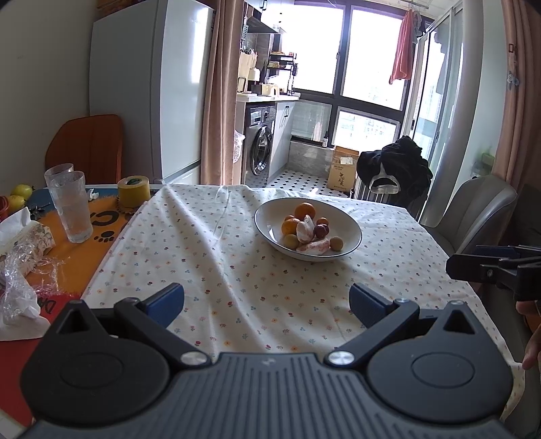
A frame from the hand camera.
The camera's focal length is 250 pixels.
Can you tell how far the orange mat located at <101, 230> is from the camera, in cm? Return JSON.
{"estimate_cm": 43.9}
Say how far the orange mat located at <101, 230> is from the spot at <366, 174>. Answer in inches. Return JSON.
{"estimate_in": 51.0}
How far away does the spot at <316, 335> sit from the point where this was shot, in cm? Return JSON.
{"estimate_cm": 30.3}
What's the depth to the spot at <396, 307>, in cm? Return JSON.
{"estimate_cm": 8.8}
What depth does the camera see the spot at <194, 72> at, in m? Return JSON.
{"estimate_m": 1.008}
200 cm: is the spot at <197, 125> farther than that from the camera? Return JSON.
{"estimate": false}
